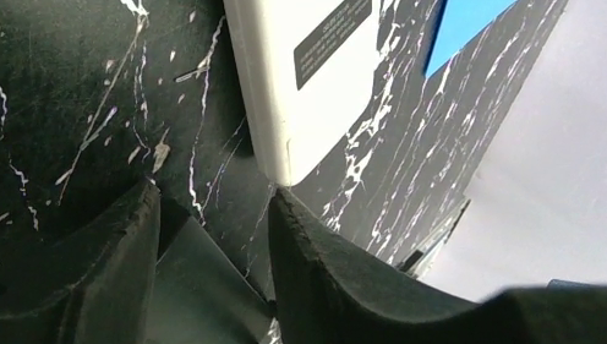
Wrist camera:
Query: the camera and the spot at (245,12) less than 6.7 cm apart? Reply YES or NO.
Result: NO.
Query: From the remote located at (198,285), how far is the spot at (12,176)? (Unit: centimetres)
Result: About 10.4 cm.
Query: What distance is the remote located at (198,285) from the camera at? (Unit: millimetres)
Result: About 196 mm.
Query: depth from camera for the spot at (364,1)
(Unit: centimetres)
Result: About 15.5 cm.
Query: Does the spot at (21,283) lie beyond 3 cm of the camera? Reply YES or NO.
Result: YES.
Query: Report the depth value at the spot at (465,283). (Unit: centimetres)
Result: About 94.1 cm.
